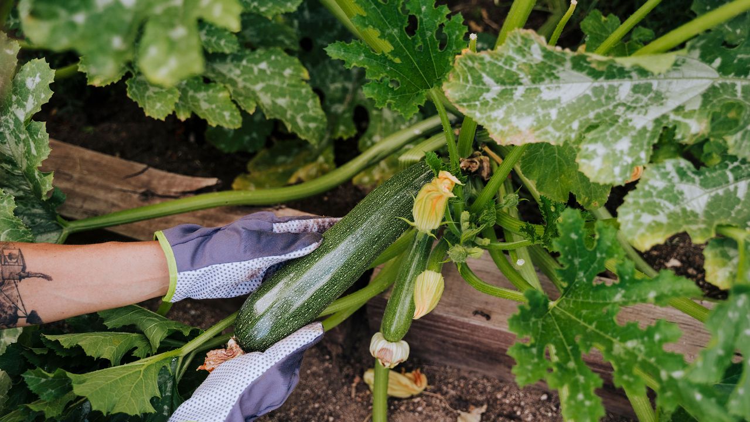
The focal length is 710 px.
The depth offset of the thick green stem at [258, 194] relative to the dark green zucchini at [329, 263] is 16.4 centimetres.
Of the polka dot glove at [235, 253] and the spot at pixel [573, 247], the camera is farther from the polka dot glove at [235, 253].
The distance between the lens and the green glove cuff at [169, 264] is 81.9 centimetres.
